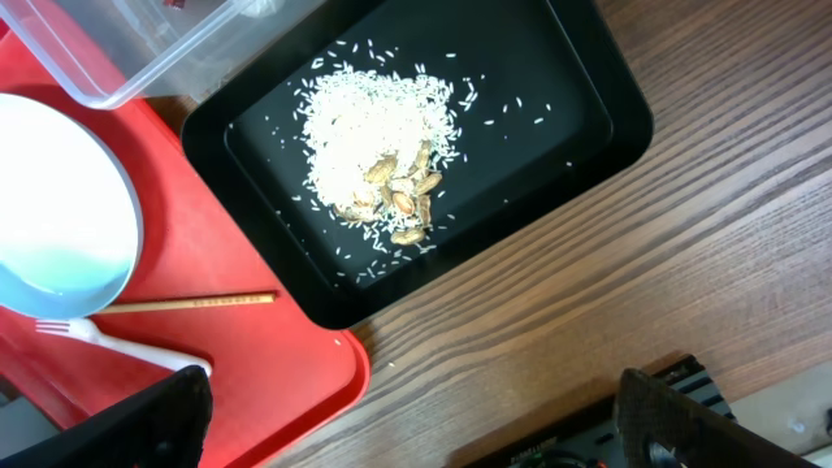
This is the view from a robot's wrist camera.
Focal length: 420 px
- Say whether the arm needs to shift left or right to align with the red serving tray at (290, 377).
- Left.
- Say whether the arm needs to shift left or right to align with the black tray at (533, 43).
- Right.
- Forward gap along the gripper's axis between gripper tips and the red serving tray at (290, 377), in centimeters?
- 21.8 cm.
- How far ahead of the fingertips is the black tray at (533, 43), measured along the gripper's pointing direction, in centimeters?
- 24.0 cm.
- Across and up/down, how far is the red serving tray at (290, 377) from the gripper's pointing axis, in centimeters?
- 11.1 cm to the left, 20.5 cm down.
